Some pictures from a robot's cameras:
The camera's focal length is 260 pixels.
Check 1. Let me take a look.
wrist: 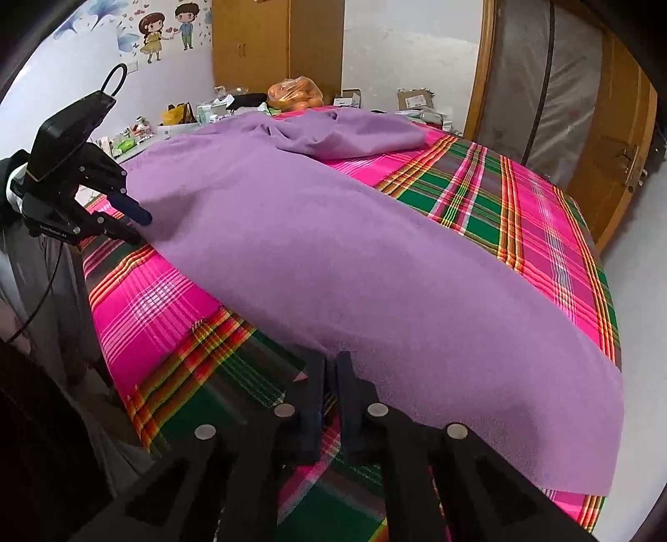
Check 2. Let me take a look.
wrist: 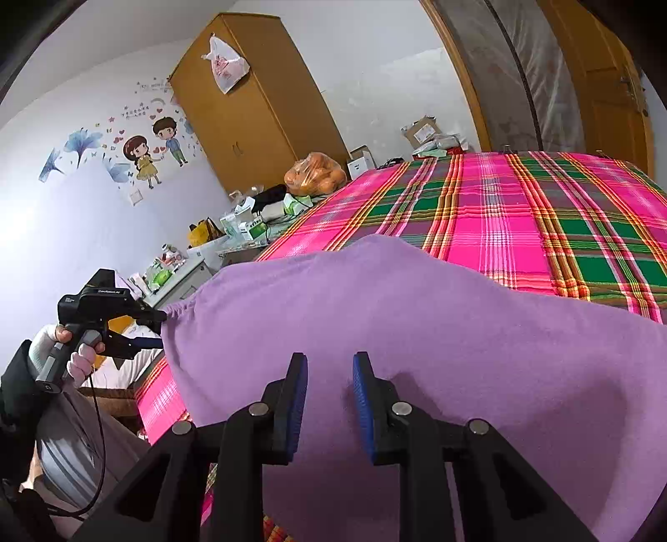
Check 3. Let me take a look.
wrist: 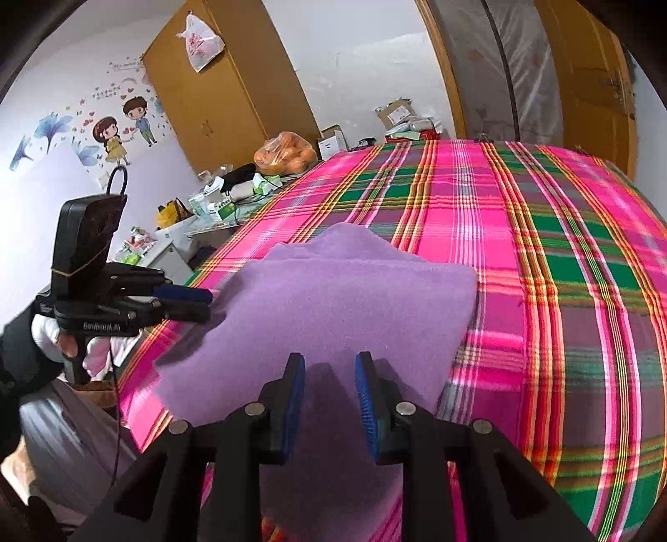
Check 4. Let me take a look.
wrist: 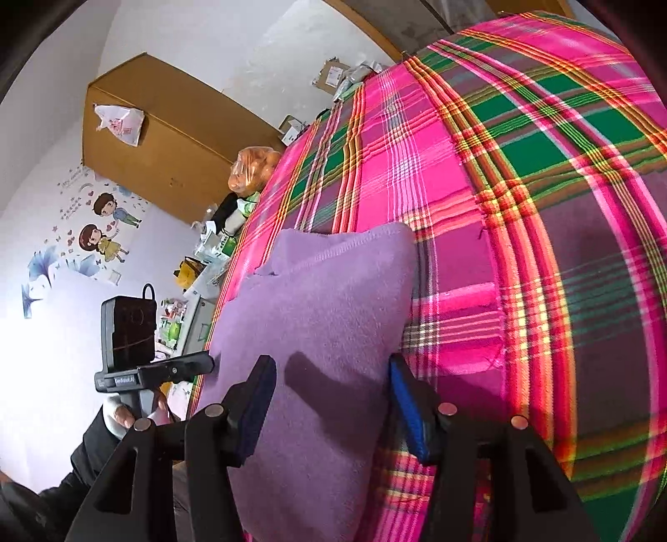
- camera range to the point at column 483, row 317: 10.0 centimetres
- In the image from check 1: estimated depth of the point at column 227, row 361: 13.5 centimetres
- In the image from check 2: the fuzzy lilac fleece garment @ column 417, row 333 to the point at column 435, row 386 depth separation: 3.1 centimetres
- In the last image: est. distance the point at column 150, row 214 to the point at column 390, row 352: 214.7 centimetres
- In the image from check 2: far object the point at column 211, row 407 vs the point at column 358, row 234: the point at column 358, row 234
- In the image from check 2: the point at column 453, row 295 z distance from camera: 16.2 centimetres
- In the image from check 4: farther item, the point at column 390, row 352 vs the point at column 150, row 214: the point at column 150, row 214
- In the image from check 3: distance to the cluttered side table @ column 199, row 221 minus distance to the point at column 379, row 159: 64.7 centimetres
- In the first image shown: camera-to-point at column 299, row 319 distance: 14.9 centimetres
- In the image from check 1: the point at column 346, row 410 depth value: 8.2 centimetres
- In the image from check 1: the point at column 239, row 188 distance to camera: 23.8 centimetres
